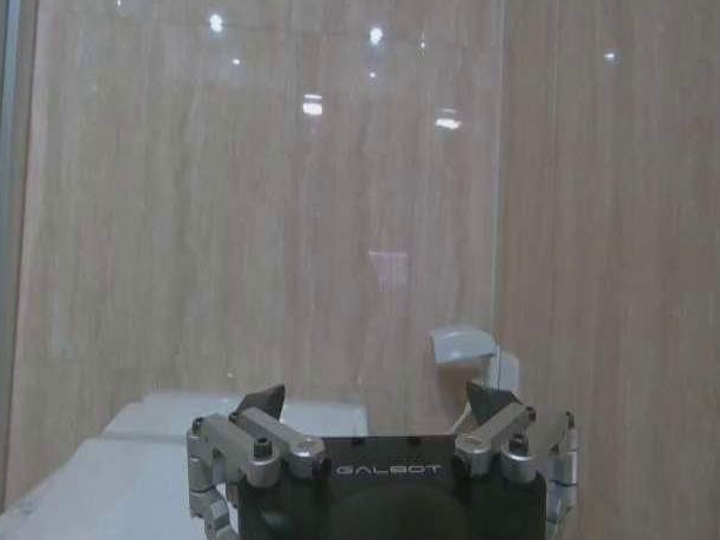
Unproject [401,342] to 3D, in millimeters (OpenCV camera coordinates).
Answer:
(87, 113, 792)

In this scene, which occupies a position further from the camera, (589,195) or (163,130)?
(163,130)

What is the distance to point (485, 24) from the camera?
0.850m

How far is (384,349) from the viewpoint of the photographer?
0.795 meters

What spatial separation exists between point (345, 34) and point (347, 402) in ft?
2.007

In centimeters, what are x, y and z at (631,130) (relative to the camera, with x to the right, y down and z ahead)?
(30.6, -11.8, 42.3)

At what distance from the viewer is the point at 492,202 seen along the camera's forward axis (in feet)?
2.647

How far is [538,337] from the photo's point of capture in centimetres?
61.2

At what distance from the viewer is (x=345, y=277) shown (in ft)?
2.686

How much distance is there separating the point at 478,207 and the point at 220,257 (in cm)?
56.4

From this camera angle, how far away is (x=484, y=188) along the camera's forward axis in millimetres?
810

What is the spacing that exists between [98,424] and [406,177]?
76.4cm

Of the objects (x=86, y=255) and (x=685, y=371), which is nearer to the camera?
(x=685, y=371)

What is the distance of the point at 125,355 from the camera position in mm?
806

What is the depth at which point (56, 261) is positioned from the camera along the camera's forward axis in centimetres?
83.4

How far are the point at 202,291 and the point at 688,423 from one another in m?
0.807

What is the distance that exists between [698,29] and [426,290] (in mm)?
521

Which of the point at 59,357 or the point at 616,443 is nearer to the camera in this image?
the point at 616,443

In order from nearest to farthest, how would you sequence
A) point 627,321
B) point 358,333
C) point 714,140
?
1. point 714,140
2. point 627,321
3. point 358,333

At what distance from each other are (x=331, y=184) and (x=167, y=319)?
0.418 meters

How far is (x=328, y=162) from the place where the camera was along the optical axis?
0.845 meters

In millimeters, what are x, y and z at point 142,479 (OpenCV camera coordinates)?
(-251, 182, 434)

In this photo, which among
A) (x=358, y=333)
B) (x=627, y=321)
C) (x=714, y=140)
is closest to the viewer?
(x=714, y=140)
